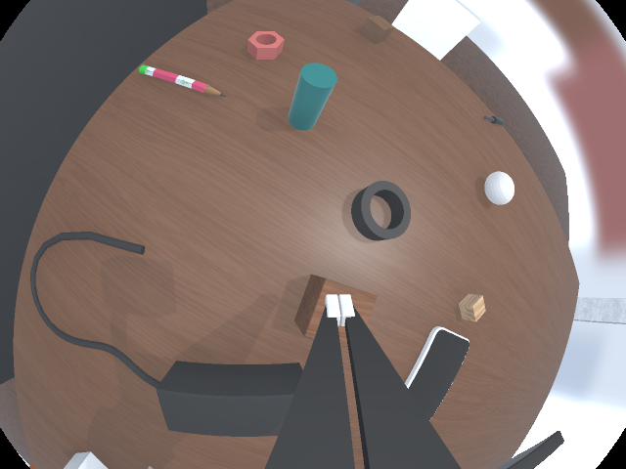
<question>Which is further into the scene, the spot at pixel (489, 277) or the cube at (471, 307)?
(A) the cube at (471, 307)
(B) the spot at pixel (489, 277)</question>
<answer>B</answer>
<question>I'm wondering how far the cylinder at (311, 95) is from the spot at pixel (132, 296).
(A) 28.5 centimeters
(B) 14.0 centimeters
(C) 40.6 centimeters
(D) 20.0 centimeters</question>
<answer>D</answer>
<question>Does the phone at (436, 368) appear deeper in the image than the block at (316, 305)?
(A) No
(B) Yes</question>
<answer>B</answer>
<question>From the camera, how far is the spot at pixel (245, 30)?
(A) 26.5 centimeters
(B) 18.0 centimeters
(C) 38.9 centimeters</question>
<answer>B</answer>
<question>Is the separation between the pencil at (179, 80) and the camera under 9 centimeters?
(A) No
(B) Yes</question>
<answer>A</answer>
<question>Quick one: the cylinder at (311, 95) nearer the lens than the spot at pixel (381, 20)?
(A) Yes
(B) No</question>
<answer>A</answer>
